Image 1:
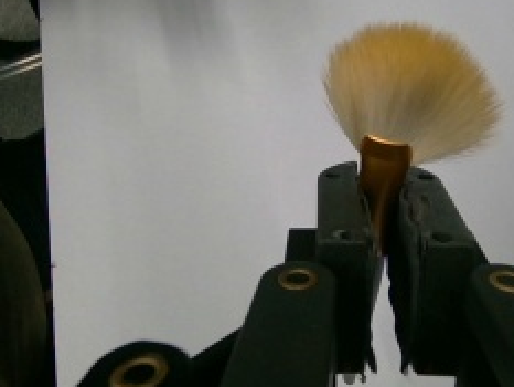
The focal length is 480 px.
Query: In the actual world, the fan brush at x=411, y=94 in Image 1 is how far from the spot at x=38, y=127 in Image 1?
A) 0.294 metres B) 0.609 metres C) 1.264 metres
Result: C) 1.264 metres
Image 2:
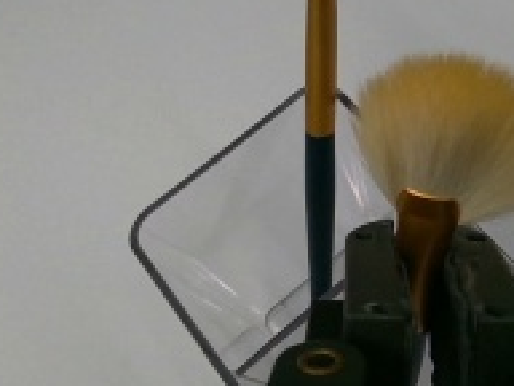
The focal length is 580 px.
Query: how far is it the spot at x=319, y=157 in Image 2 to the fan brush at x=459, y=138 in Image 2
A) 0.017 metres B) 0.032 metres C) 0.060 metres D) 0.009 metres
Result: C) 0.060 metres
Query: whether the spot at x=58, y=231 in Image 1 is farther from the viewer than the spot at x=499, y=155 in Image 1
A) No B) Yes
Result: B) Yes
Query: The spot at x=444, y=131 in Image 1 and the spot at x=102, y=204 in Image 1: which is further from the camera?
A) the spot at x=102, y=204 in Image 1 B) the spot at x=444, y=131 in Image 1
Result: A) the spot at x=102, y=204 in Image 1
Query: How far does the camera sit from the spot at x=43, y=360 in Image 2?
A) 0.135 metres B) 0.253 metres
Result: B) 0.253 metres
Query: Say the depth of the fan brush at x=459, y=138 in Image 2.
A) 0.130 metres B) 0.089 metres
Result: B) 0.089 metres
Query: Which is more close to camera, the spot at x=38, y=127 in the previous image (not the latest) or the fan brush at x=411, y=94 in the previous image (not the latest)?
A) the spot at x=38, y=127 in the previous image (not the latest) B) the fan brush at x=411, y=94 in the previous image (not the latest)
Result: B) the fan brush at x=411, y=94 in the previous image (not the latest)
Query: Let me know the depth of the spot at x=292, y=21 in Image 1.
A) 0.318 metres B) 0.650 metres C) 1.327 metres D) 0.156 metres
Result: A) 0.318 metres
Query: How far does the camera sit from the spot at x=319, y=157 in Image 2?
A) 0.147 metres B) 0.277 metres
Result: A) 0.147 metres
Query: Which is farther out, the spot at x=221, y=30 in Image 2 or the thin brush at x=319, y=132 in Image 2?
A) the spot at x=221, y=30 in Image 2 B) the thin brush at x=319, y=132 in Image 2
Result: A) the spot at x=221, y=30 in Image 2
